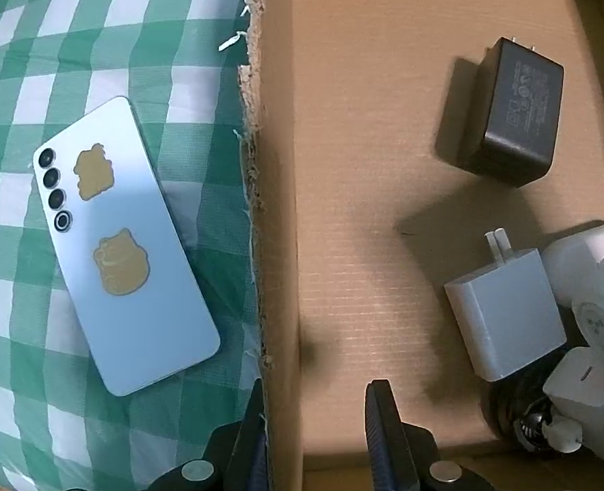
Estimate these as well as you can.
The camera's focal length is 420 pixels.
Measured in 3D, the distance from the point at (384, 5) to the point at (431, 487) is twenty-four centimetres.
From the lens, the point at (436, 306) is about twenty centimetres away.
Between the point at (94, 146) and the point at (431, 487), the more distant from the lens is the point at (94, 146).
Of the point at (563, 479) and the point at (310, 32), the shallower in depth is the point at (563, 479).
Taking depth into account, the point at (310, 32) and the point at (94, 146) are fourteen centimetres apart.
